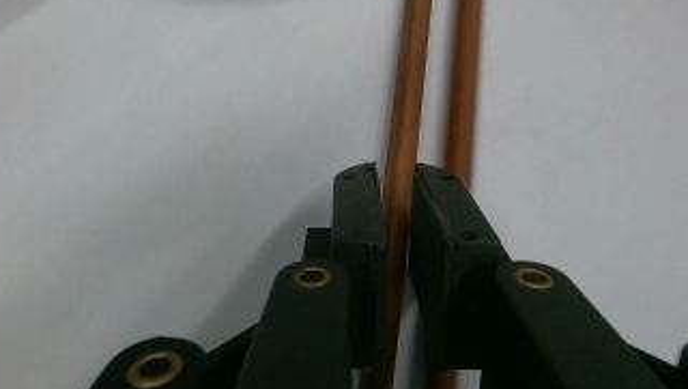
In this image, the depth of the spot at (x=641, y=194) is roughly one hundred twenty-four millimetres.
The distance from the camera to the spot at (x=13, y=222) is one hundred eleven millimetres.
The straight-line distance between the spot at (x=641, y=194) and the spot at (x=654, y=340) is thirty-eight millimetres.
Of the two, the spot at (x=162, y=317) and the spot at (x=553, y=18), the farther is the spot at (x=553, y=18).
